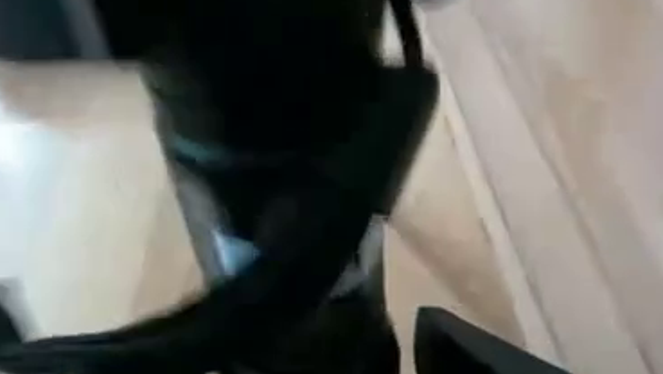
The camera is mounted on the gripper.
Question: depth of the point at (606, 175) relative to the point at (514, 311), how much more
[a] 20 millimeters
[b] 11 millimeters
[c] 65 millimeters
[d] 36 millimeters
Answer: [d] 36 millimeters

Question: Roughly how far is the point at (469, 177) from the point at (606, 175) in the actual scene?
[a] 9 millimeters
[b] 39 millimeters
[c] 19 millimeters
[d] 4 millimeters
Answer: [b] 39 millimeters

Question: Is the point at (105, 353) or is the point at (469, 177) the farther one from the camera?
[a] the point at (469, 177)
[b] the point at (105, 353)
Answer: [a] the point at (469, 177)

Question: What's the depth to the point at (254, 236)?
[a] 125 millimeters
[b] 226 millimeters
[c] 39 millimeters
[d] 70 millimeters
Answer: [d] 70 millimeters

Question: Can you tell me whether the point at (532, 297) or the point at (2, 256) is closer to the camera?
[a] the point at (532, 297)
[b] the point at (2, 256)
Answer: [a] the point at (532, 297)

